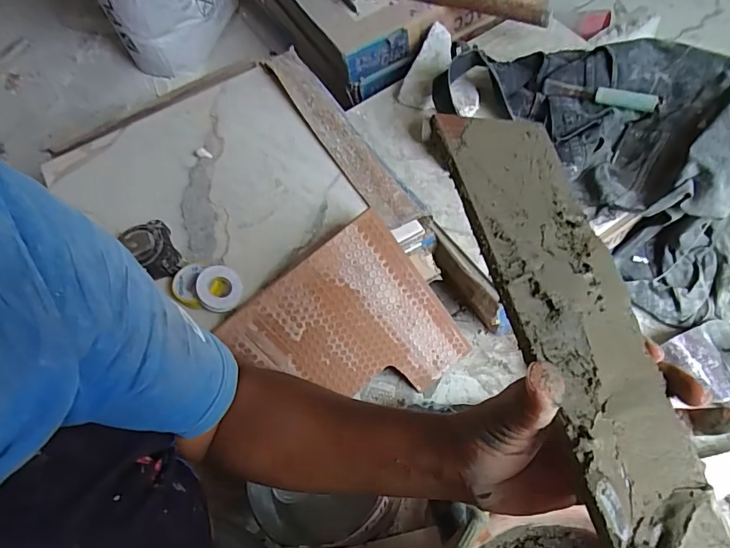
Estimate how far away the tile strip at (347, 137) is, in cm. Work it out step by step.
Edge pixels: (274, 56), (407, 223)
Physical span ≈ 29.9 cm
Span in the image = sqrt((407 - 274)^2 + (223 - 56)^2) = 213 px
Focal length ≈ 470 px
Depth = focal length * physical span / span in the image = 470 * 29.9 / 213 = 66.0 cm
